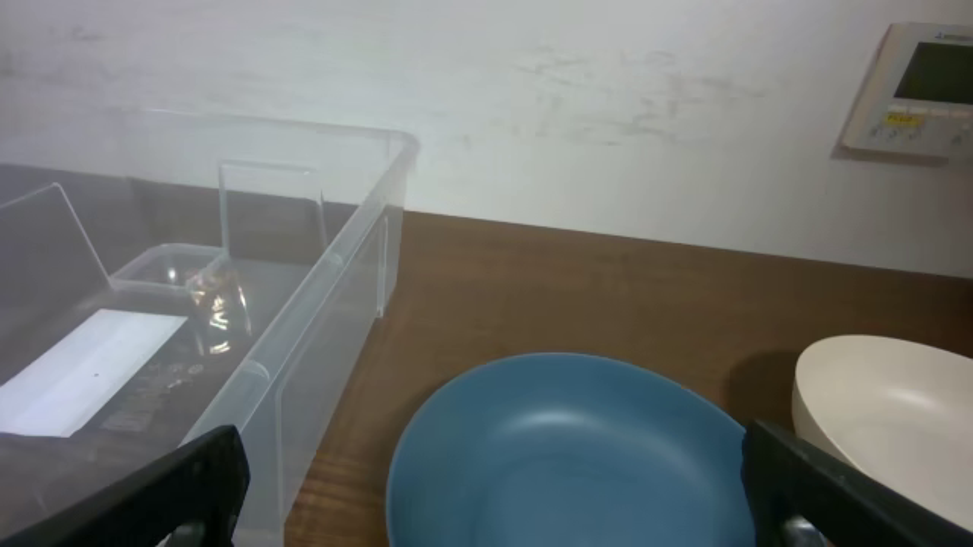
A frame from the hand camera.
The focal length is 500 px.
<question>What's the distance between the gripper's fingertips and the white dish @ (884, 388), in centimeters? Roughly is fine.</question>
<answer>42 centimeters</answer>
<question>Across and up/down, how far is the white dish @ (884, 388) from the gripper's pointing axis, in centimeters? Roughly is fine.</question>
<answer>right 31 centimeters, down 17 centimeters</answer>
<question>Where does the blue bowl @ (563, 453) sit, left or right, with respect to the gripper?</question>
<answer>right</answer>
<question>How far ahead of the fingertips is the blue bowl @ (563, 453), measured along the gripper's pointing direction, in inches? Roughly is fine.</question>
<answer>6 inches</answer>
